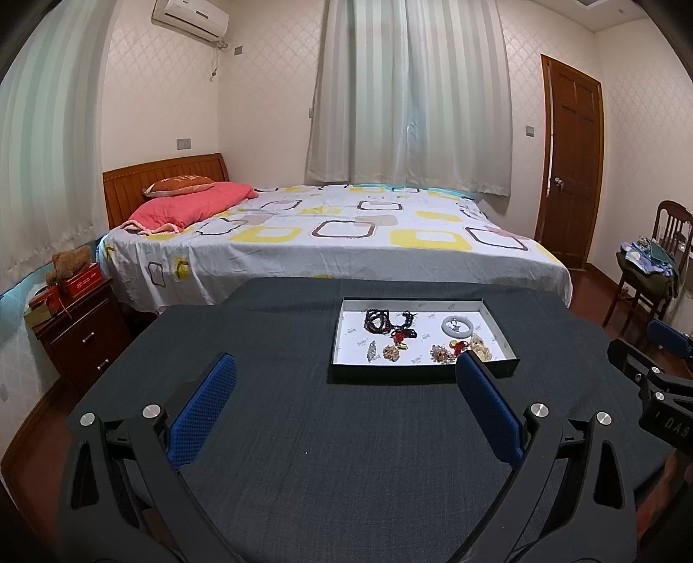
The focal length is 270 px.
Query: Is pixel [325, 430] in front of pixel [429, 370], as seen from the camera?
Result: Yep.
Query: I want to know how far pixel [163, 172] is from the camera. (Unit: cm) Reply in plain English.
Result: I'd estimate 138.8 cm.
Query: how far is pixel [489, 290] from pixel [325, 430] in real life
(Unit: cm) Reply in plain English.
Result: They're about 59.4 cm apart.
Query: What's the distance to pixel [518, 232] from the camera position? (Unit: cm) Reply in plain English.
Result: It's roughly 200.2 cm from the lens.
